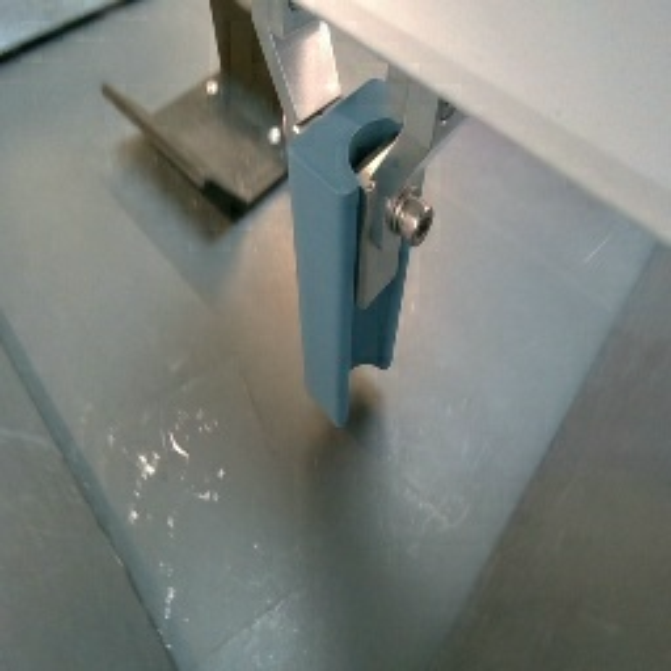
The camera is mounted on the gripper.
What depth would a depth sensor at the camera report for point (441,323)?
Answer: 23.2 cm
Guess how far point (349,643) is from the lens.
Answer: 16.1 cm
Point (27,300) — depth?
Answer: 24.6 cm
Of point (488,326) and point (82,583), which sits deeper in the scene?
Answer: point (488,326)
